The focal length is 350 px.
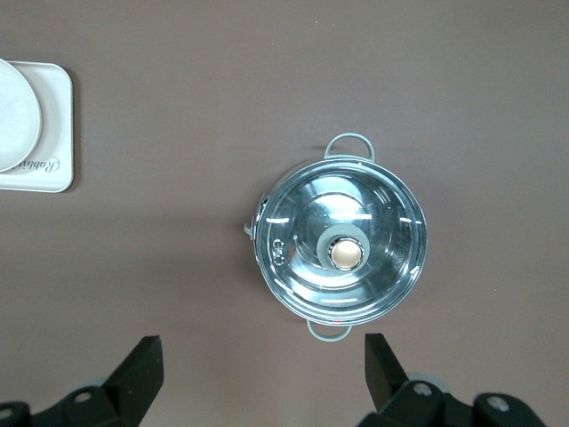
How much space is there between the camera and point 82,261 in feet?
2.09

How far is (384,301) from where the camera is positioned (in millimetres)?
523

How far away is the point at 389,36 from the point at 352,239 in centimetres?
36.3

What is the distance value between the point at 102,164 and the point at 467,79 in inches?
25.52

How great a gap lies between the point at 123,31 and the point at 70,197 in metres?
0.30

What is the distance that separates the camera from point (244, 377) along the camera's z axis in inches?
26.10

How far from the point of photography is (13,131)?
59.7cm

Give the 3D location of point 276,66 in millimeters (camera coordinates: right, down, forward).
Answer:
(-18, -251, 579)

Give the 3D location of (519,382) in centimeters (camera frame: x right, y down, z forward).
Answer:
(44.5, 31.9, 65.0)

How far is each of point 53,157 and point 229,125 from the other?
0.32m

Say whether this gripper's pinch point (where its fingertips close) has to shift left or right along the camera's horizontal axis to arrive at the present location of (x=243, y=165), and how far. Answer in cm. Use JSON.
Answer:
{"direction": "left", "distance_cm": 6.6}

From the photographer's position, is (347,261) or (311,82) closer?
(347,261)

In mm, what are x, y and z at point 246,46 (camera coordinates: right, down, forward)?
(-67, -283, 576)

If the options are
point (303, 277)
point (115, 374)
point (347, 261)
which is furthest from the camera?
point (303, 277)

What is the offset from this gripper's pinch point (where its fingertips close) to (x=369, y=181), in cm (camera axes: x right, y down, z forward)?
(13.9, -11.1, 37.0)

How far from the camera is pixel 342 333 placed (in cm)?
63.0

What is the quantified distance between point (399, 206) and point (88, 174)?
0.54 meters

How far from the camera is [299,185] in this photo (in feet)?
1.75

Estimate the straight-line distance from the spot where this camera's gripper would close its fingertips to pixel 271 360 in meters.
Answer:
0.54

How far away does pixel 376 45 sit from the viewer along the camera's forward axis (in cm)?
57.1

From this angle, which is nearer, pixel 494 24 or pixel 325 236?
pixel 325 236

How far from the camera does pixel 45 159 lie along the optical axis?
0.60 m

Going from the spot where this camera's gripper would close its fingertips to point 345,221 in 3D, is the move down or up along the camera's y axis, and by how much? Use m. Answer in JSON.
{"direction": "up", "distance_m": 0.049}

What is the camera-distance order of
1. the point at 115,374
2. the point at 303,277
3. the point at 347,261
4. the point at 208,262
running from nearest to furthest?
the point at 115,374 → the point at 347,261 → the point at 303,277 → the point at 208,262

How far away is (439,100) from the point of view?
0.58 meters

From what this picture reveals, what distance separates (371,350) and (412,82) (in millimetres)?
552
